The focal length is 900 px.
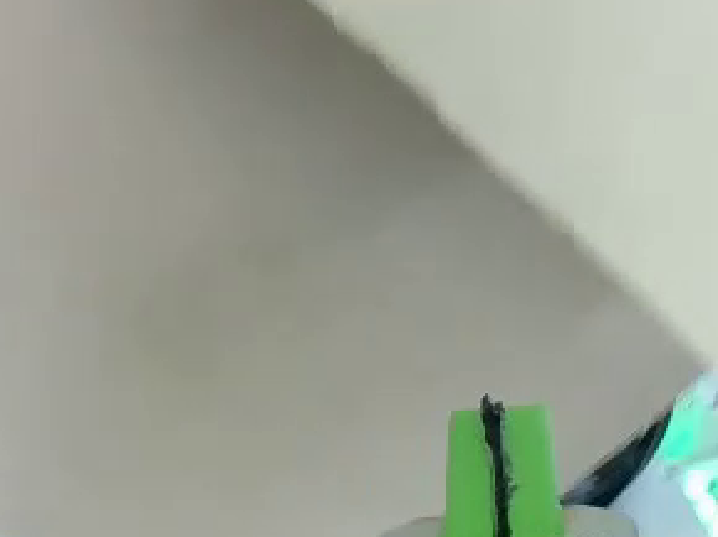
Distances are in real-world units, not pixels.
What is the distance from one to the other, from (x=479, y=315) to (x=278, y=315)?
9.5 cm

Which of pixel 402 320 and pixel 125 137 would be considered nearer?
pixel 125 137

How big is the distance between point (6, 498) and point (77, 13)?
27.9 cm

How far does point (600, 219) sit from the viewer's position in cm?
25.3

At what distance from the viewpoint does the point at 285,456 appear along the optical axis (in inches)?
18.16

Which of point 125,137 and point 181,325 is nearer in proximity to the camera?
point 125,137

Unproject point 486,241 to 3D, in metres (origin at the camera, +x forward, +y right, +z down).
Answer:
(0.405, 0.058, -0.012)

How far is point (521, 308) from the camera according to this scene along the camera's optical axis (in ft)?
1.39

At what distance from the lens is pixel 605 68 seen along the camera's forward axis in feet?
0.78

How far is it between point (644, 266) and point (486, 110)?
0.236 ft

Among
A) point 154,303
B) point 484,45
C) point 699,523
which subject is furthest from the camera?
point 699,523

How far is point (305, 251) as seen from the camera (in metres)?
0.41

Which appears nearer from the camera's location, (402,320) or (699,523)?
(402,320)

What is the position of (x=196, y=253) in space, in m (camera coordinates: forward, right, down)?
(0.405, -0.074, -0.006)

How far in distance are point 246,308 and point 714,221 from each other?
0.746 ft

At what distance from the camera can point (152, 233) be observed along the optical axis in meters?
0.40

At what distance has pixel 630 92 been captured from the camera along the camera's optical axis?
0.24 m

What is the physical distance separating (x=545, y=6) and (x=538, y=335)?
9.01 inches

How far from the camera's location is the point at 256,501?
0.47 m

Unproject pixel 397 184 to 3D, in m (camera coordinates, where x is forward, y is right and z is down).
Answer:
(0.391, 0.017, -0.037)

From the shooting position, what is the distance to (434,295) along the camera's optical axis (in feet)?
1.37

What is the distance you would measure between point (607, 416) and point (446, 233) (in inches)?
5.60

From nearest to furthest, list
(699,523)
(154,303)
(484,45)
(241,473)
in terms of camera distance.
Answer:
(484,45)
(154,303)
(241,473)
(699,523)
